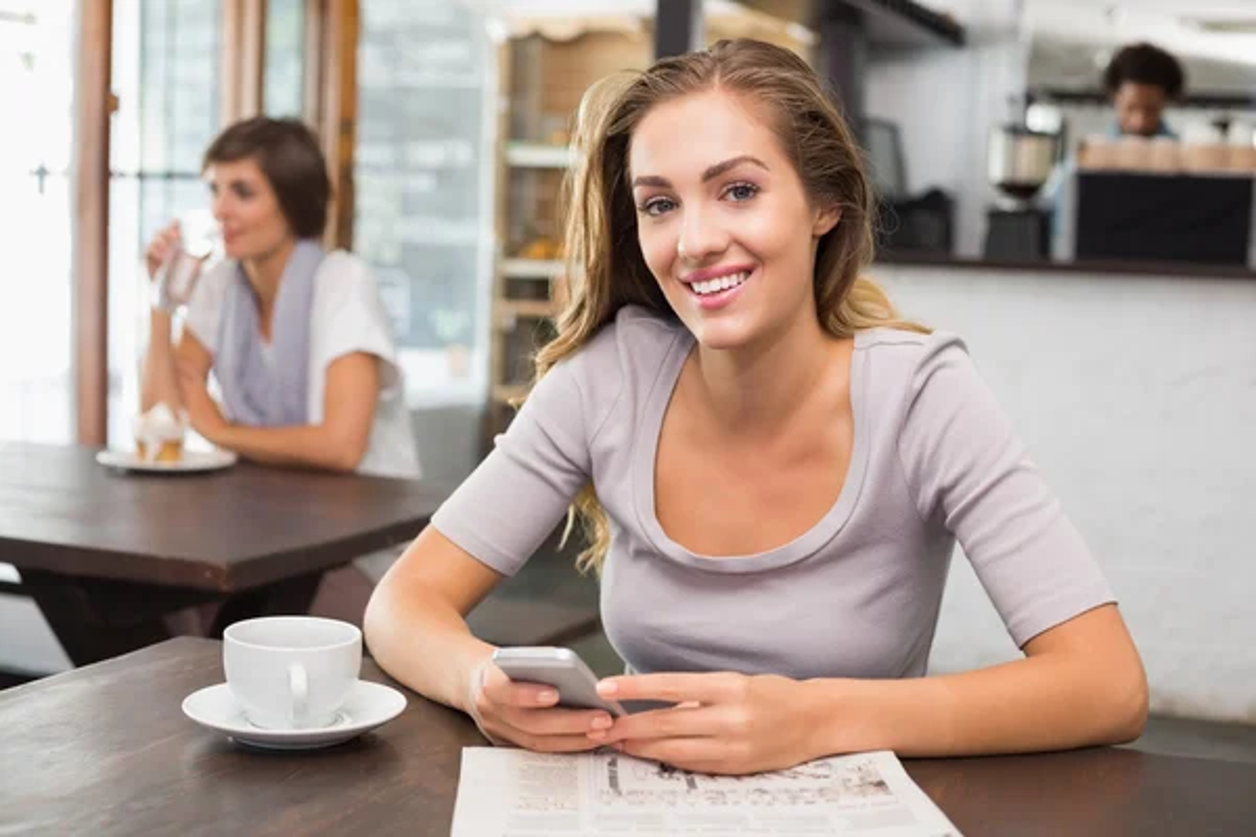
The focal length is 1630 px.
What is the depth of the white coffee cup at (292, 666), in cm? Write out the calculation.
Endpoints: (223, 668), (361, 668)
Actual size ≈ 10.4 cm
Apparent size = 361 − 223 = 138 px
Distance from the camera = focal length × actual size / apparent size = 1630 × 10.4 / 138 = 122.8 cm
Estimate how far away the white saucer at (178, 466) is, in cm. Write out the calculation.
Endpoints: (96, 461), (236, 463)
Actual size ≈ 23.9 cm
Apparent size = √((236 − 96)² + (463 − 461)²) = 140 px
Distance from the camera = focal length × actual size / apparent size = 1630 × 23.9 / 140 = 278.3 cm
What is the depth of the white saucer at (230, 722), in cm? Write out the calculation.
Endpoints: (181, 709), (407, 705)
Actual size ≈ 17.5 cm
Apparent size = √((407 − 181)² + (709 − 705)²) = 226 px
Distance from the camera = focal length × actual size / apparent size = 1630 × 17.5 / 226 = 126.2 cm
